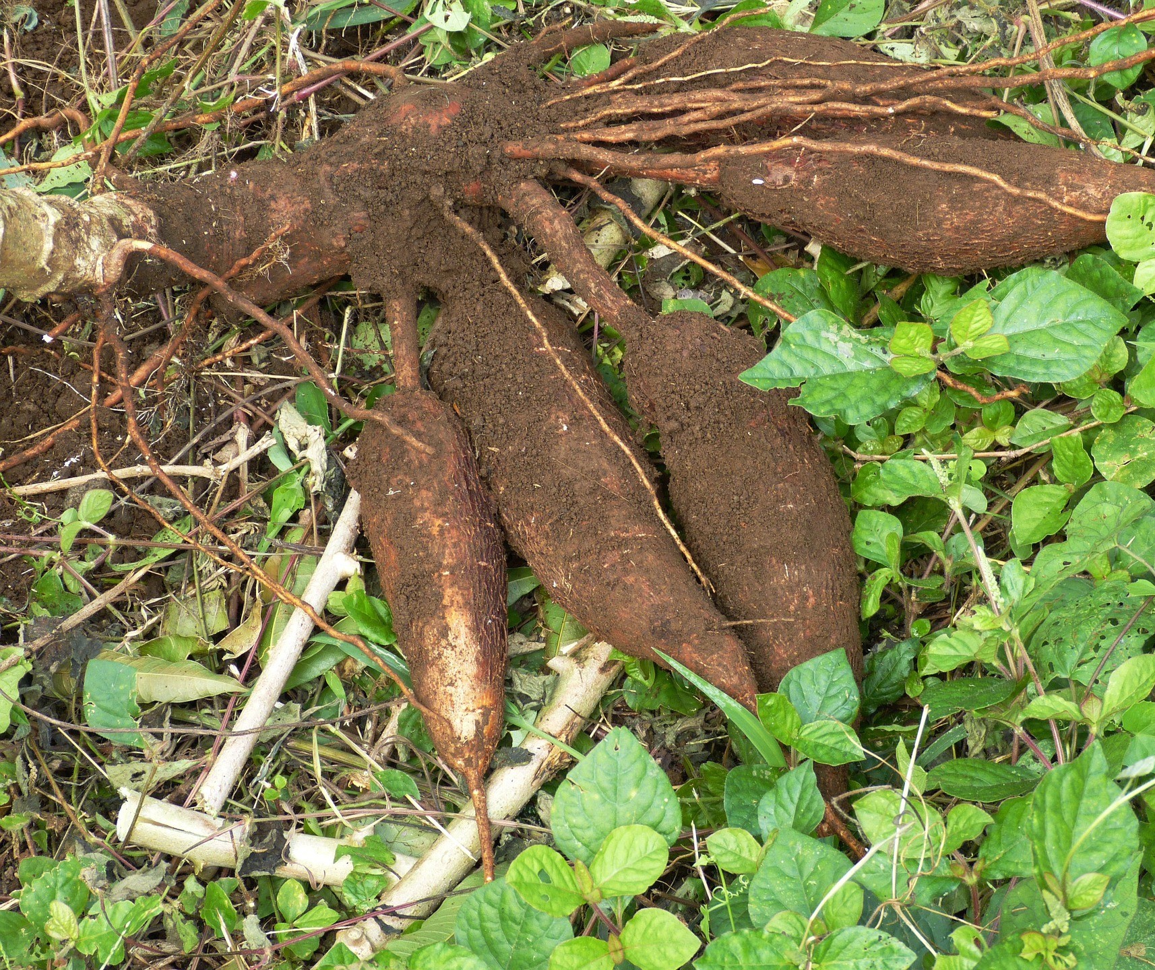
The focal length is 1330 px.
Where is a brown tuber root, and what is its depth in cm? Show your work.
Location: (439, 568)
Opposite edges: (393, 300), (490, 878)
Size in the image = √((490 − 393)² + (878 − 300)²) = 586 px
Actual size ≈ 36.9 cm
Depth = focal length × actual size / size in the image = 1330 × 36.9 / 586 = 83.7 cm
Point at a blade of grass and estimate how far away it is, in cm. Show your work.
Location: (734, 715)
Opposite edges: (655, 651), (786, 762)
Size in the image = √((786 − 655)² + (762 − 651)²) = 172 px
Actual size ≈ 9.8 cm
Depth = focal length × actual size / size in the image = 1330 × 9.8 / 172 = 75.8 cm
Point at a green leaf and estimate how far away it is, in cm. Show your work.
Location: (834, 368)
Opposite edges: (768, 355), (920, 389)
Size in the image = √((920 − 768)² + (389 − 355)²) = 156 px
Actual size ≈ 9.2 cm
Depth = focal length × actual size / size in the image = 1330 × 9.2 / 156 = 78.4 cm
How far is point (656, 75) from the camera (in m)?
0.867
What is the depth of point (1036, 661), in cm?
75.2
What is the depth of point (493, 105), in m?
0.859
